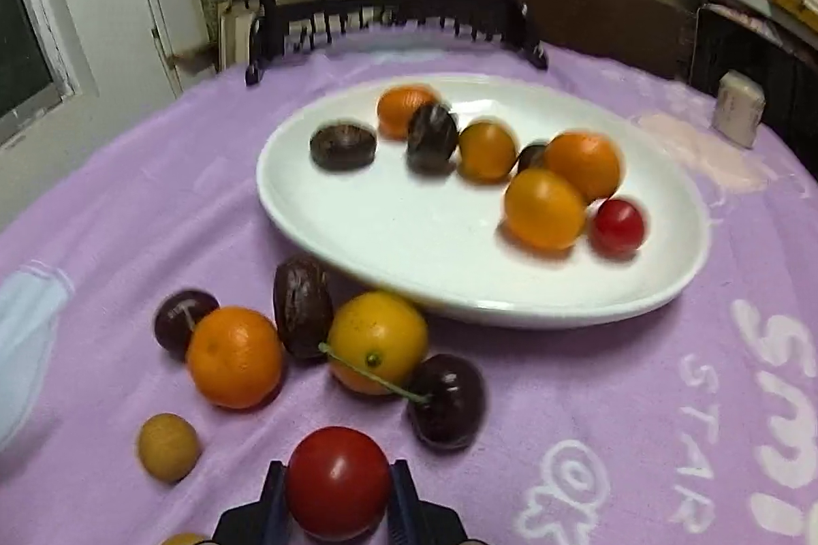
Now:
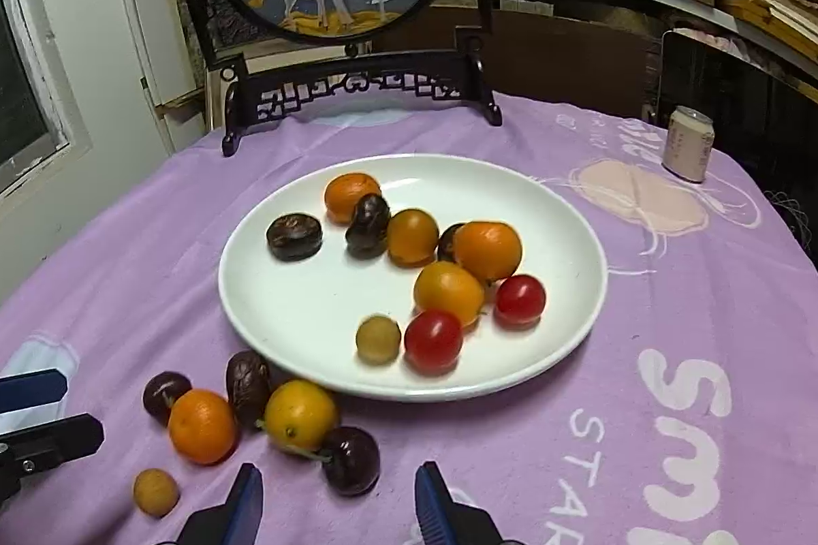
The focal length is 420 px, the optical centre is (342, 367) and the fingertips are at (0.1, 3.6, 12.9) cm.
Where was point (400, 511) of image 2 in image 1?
[514, 470]
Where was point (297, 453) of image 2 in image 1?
[379, 390]
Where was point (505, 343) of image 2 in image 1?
[608, 271]
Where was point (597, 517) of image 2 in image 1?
[722, 480]
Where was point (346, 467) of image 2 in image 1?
[450, 409]
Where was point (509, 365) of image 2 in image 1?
[621, 295]
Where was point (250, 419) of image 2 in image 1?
[306, 345]
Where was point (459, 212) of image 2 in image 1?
[531, 137]
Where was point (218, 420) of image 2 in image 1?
[261, 347]
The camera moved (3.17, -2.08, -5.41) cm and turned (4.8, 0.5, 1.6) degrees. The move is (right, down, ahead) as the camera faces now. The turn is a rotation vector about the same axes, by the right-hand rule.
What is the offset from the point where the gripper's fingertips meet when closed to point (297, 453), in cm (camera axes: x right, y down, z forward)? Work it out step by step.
In image 1: (379, 390)
Lens distortion: small
Without the rotation = (379, 390) rotated by (-4.8, -0.5, -1.6) degrees = (377, 424)
Shift in x = 377 − 297 = 80 px
Pixels from centre = 377 − 342 = 35 px
Depth = (focal length × move right − pixels from centre × move ahead) ÷ shift = (420 × 3.17 − 35 × (-5.41)) ÷ 80 = (1331.4 − (-189.35)) ÷ 80 = 1520.75 ÷ 80 = 19.0 cm
Right of the camera = (x − centre x) × depth ÷ focal length = (297 − 342) × 19.0 ÷ 420 = -2.0 cm
Down from the camera = (y − centre y) × depth ÷ focal length = (453 − 367) × 19.0 ÷ 420 = 3.9 cm
Offset = (right, down, depth) − fingertips = (-2.0, 3.9, 19.0) − (0.1, 3.6, 12.9) = (-2.1, 0.3, 6.1) cm
Would closing now pinch that exact spot? no
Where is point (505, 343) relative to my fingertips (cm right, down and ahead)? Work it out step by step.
In image 1: (608, 271)
Lens distortion: too large to triangulate
Depth ≈ 22.7 cm
Right of the camera ≈ 9.3 cm
Down from the camera ≈ -1.4 cm
Offset = (right, down, depth) − fingertips = (9.3, -1.4, 22.7) − (0.1, 3.6, 12.9) = (9.2, -5.0, 9.8) cm
Would closing now pinch that exact spot? no
